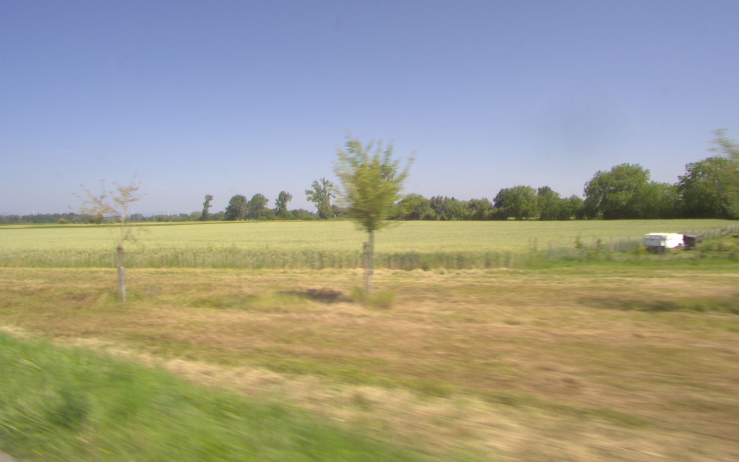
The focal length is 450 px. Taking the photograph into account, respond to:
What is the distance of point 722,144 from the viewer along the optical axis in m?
9.09

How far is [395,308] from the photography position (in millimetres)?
10220

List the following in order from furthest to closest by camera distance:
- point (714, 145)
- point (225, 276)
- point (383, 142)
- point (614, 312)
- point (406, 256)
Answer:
1. point (406, 256)
2. point (225, 276)
3. point (383, 142)
4. point (614, 312)
5. point (714, 145)

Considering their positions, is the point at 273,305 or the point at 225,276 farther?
the point at 225,276

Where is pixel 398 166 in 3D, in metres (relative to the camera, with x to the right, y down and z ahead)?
(0.64, -1.37, 9.85)

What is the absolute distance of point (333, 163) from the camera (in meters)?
10.1

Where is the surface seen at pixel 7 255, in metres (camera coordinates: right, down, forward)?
(-18.55, 1.21, 23.53)

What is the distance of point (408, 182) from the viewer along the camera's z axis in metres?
10.9

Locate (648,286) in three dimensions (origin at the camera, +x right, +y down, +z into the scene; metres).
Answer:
(8.82, 1.67, 14.04)

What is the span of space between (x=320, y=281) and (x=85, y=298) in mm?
6942

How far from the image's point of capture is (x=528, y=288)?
1385cm

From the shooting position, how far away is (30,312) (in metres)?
11.4

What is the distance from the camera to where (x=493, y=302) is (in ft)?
36.8

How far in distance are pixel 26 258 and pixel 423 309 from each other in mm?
22310

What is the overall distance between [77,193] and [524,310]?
1131 cm

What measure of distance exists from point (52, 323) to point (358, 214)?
7.02 metres

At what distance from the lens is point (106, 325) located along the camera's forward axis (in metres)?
9.35

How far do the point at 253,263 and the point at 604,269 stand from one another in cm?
1489

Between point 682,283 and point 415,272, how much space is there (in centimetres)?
905

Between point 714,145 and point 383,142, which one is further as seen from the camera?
point 383,142

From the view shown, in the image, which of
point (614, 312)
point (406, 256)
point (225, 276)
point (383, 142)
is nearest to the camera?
point (614, 312)

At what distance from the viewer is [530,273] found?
56.5ft

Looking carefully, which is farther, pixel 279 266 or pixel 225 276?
pixel 279 266
